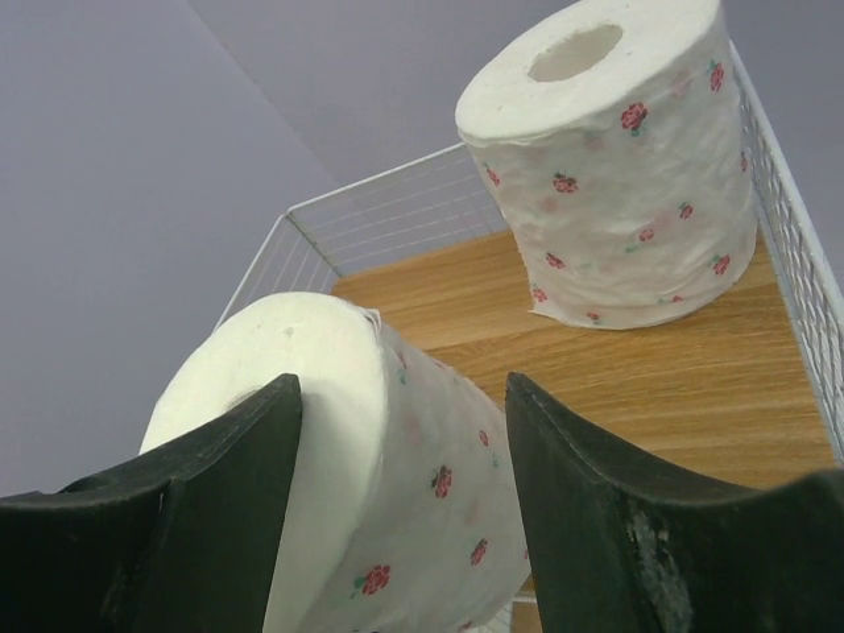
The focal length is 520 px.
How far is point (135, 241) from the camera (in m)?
0.565
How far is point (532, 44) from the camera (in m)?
0.235
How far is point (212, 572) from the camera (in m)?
0.087
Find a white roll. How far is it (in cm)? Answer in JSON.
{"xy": [599, 125], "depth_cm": 17.5}
